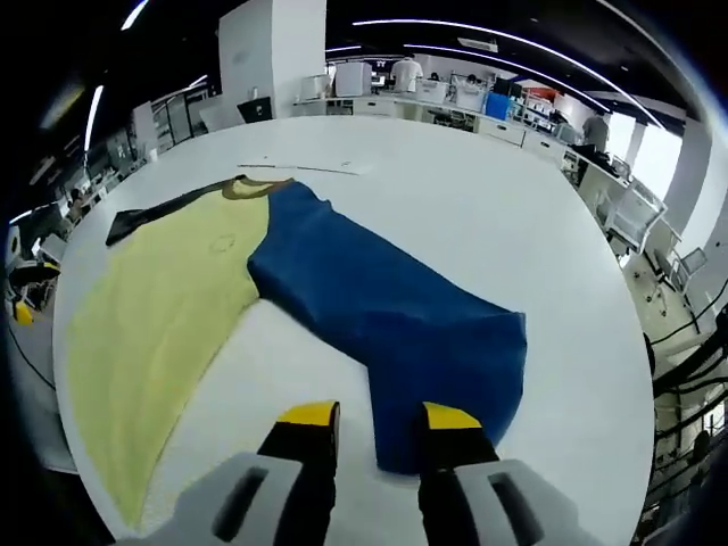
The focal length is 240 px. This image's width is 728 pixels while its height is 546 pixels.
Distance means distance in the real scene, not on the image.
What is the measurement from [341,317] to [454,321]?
7.5 cm

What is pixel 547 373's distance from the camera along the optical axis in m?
0.134

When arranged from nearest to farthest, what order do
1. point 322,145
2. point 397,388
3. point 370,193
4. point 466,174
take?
point 397,388, point 370,193, point 466,174, point 322,145

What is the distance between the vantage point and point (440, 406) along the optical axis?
0.331 ft

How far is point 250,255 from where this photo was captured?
0.192 m

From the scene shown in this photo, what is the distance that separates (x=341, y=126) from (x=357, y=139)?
0.644ft

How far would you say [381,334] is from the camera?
0.148 metres

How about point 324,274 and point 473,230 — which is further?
point 473,230

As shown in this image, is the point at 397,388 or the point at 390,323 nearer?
the point at 397,388

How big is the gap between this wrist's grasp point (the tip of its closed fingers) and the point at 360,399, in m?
0.021

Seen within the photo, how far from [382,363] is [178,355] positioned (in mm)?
155

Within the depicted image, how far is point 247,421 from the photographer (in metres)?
0.113

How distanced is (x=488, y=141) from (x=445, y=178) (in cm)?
46.4

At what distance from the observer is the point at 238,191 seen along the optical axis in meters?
0.292

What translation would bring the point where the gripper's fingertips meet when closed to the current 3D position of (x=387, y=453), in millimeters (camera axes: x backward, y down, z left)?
(22, 30, 5)

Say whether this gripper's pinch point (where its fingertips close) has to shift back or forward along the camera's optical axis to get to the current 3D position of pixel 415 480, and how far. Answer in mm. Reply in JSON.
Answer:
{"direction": "back", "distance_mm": 31}

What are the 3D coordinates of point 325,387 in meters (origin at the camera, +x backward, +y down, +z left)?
(-0.132, 0.057, 0.029)

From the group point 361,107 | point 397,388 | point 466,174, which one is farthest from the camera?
point 361,107

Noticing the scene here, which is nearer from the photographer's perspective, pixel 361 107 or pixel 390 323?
pixel 390 323

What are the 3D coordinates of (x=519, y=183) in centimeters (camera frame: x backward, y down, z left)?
(-36.5, -20.7, -27.8)

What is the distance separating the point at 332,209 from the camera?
0.822 ft

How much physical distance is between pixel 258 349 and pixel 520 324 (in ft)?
0.574

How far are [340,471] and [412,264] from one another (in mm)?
160

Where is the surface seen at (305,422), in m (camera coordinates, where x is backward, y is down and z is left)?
(-0.084, 0.053, 0.028)

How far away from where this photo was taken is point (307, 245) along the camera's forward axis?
0.207 meters

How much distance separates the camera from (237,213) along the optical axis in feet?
0.822

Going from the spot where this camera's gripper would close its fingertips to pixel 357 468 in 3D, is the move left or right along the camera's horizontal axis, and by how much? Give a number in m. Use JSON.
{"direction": "left", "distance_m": 0.020}
